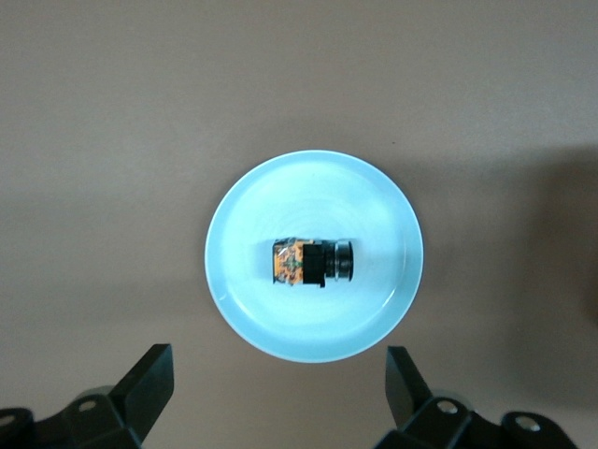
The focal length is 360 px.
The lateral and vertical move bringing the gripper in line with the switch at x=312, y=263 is 0.02m right and 0.02m up.
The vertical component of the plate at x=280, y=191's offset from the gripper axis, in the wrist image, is 0.08m up.
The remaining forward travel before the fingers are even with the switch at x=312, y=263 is 0.13m.
